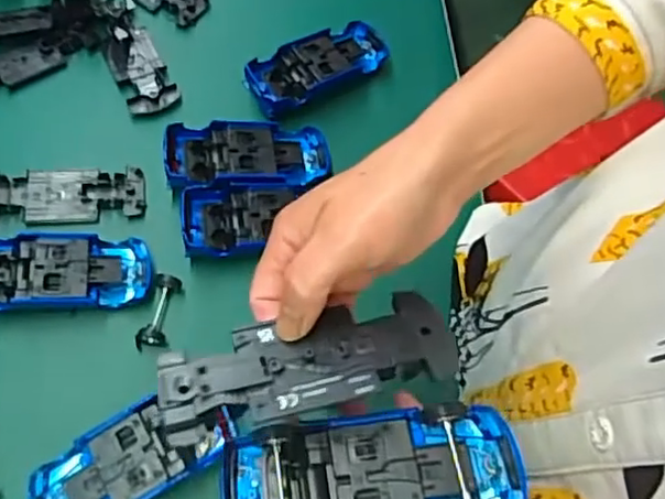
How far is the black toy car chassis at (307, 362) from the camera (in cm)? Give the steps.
Edges: (158, 406), (449, 330)
Actual span ≈ 13.1 cm
Apparent span = √((449 − 158)² + (406 − 330)²) = 301 px
Focal length ≈ 680 px
Distance from the camera = focal length × actual span ÷ apparent span = 680 × 13.1 ÷ 301 = 29.6 cm
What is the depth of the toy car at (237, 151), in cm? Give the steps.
Edges: (164, 157), (329, 152)
Actual span ≈ 13.0 cm
Apparent span = √((329 − 164)² + (157 − 152)²) = 165 px
Distance from the camera = focal length × actual span ÷ apparent span = 680 × 13.0 ÷ 165 = 53.6 cm
